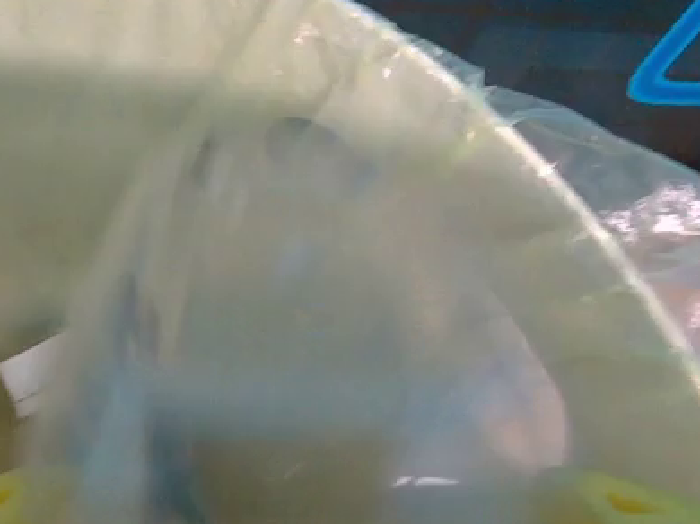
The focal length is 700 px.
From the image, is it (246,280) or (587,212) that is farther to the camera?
(246,280)

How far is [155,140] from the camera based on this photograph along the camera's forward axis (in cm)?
15.8

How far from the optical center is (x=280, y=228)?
16.0cm

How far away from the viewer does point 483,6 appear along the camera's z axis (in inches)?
11.59

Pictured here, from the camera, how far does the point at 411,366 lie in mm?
150

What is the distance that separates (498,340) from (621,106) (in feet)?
0.970

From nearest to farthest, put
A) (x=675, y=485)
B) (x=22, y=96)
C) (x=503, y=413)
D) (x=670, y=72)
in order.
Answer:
(x=675, y=485) < (x=503, y=413) < (x=22, y=96) < (x=670, y=72)

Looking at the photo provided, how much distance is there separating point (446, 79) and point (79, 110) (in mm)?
89

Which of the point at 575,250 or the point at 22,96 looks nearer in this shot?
the point at 575,250

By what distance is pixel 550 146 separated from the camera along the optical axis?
4.44 inches

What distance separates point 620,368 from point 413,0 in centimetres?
21.4

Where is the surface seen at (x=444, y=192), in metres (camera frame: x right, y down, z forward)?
(0.016, -0.012, 0.125)

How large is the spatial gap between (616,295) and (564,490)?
0.117ft

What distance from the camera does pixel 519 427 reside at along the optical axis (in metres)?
0.130

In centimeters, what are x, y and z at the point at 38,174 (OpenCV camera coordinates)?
(-8.2, -2.3, 17.8)

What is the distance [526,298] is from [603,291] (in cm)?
1.4

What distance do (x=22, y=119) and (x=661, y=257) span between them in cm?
14.1

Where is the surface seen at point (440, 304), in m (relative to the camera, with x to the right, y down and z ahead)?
(0.017, 0.008, 0.138)

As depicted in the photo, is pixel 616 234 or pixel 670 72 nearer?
pixel 616 234

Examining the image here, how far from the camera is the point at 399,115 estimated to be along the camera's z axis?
124 mm

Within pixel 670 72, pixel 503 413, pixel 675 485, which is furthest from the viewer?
pixel 670 72

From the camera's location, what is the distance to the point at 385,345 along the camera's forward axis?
0.505ft

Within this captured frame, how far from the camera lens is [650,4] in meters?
0.316
